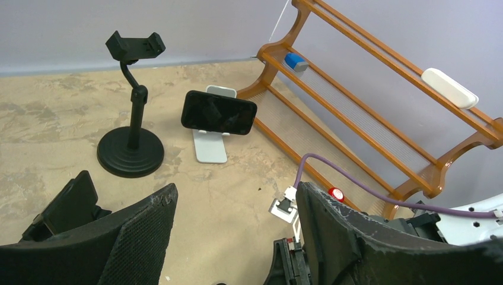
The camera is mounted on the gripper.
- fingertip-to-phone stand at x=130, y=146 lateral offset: 21.5 cm to the left.
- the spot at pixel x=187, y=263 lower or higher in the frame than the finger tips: Lower.
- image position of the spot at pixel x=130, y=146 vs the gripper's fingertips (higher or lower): Higher.
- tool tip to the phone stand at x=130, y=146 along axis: 22.0 cm.
